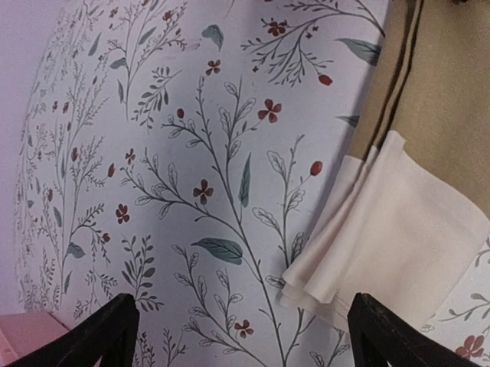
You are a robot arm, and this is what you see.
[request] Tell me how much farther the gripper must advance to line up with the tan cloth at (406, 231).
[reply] roughly 24 millimetres
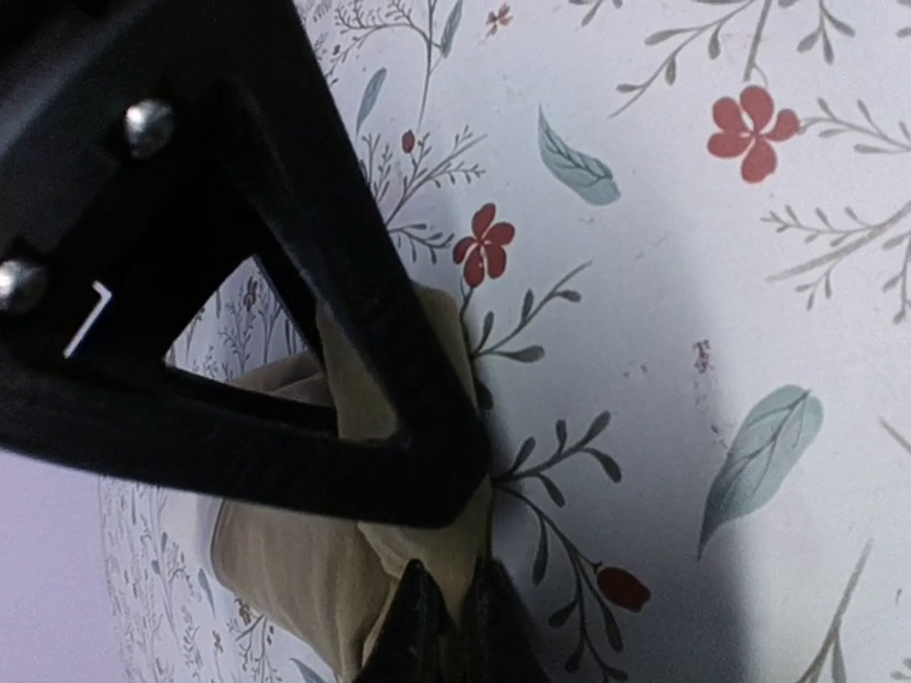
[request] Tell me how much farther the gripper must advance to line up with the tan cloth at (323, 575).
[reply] roughly 17 millimetres
